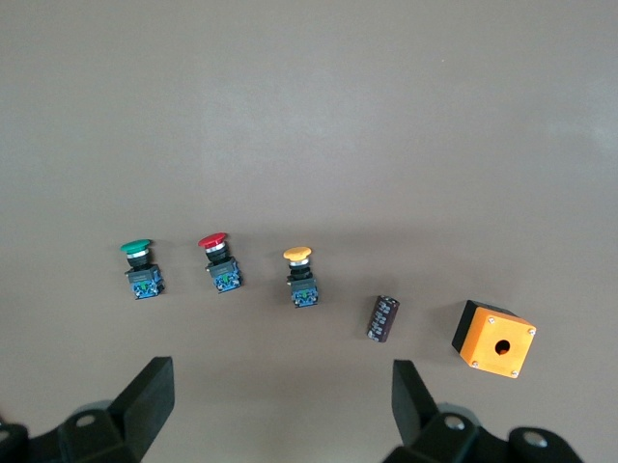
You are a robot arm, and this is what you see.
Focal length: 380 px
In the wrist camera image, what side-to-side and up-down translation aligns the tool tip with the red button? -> Lining the jaws up with the red button requires a translation of 117 mm left and 10 mm up.
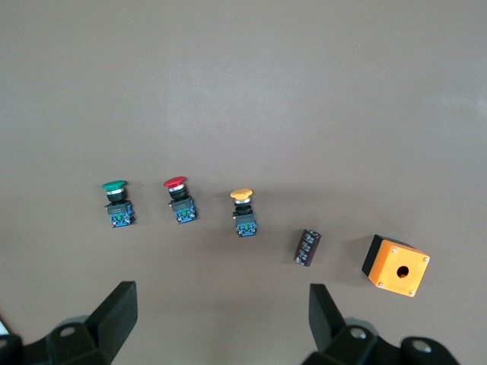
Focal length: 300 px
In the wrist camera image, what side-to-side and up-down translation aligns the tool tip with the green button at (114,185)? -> Lining the jaws up with the green button at (114,185) requires a translation of 209 mm left and 17 mm up.
